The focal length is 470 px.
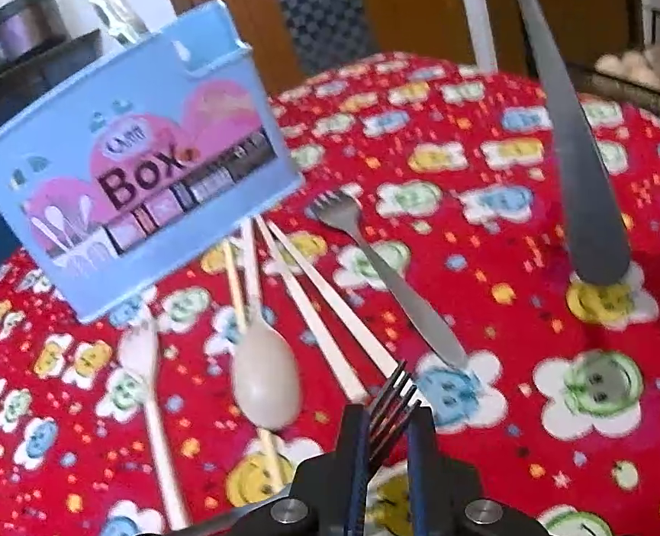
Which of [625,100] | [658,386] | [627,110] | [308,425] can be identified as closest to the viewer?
[658,386]

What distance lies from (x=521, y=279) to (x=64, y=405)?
257 mm

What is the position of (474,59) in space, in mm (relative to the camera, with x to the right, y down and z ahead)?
(477, -726, 1457)

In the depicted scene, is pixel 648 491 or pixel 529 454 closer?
pixel 648 491

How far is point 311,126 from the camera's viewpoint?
1.367ft

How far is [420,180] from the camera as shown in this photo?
283 millimetres

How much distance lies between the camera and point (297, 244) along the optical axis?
0.273m

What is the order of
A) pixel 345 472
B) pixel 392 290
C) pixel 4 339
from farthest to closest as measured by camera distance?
pixel 4 339 → pixel 392 290 → pixel 345 472

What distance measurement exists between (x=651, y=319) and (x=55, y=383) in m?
0.323

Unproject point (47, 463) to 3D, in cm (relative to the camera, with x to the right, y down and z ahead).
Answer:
(-15.8, 10.1, 20.7)

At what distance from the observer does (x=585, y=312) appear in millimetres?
163

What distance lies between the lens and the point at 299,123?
43.8cm

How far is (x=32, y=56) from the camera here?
3.363 feet

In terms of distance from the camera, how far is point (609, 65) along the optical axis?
1.285 feet

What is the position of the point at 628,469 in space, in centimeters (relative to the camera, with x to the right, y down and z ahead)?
(8.9, 6.1, 11.2)

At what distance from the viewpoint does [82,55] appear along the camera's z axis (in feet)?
3.910

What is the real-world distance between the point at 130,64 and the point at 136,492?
22.3 centimetres

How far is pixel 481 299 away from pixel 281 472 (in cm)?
10.7

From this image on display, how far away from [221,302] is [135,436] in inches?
3.45

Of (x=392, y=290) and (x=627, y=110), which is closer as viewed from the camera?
(x=392, y=290)

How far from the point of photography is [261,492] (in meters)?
0.156

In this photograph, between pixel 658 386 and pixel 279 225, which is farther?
pixel 279 225

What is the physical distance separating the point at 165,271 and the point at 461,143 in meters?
0.215
